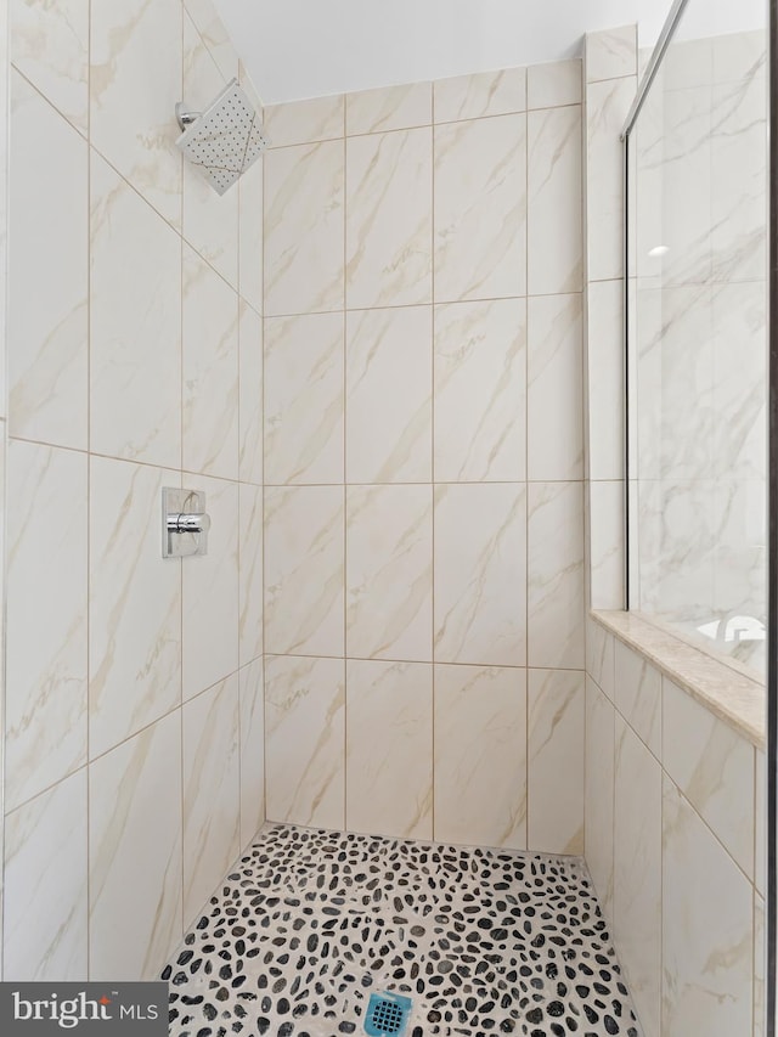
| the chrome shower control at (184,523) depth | 1.74 m |
